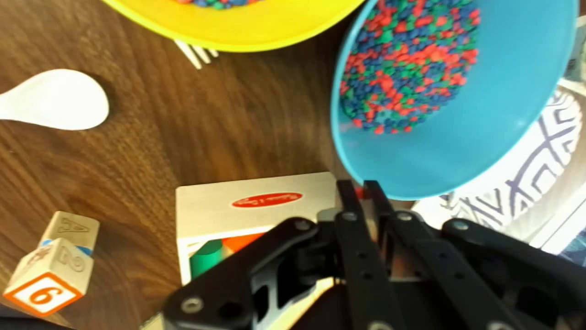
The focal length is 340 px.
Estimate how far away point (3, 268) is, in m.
0.254
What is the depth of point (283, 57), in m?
0.239
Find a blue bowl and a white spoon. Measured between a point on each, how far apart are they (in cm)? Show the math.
Blue bowl: pixel (424, 162), depth ≈ 28.7 cm
White spoon: pixel (60, 100), depth ≈ 20.0 cm
Gap across the image ≈ 25.2 cm
Depth gap = 28.7 - 20.0 = 8.7 cm
Total distance = √(gap across the image² + depth gap²) = √(25.2² + 8.7²) = 26.7 cm
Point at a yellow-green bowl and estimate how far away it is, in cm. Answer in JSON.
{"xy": [265, 25], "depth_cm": 17.4}
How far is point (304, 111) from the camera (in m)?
0.266
